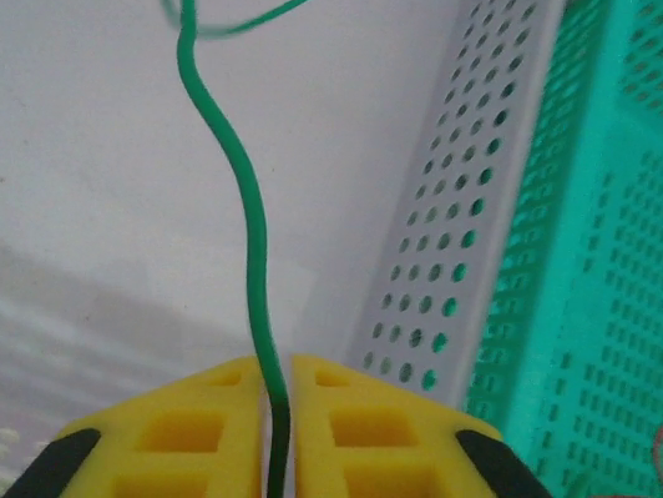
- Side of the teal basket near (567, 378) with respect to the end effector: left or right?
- Going by the photo, right.
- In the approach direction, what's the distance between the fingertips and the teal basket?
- About 141 mm.
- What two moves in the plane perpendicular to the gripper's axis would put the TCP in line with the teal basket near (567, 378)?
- It's 169 mm to the right and 143 mm down in the gripper's frame.
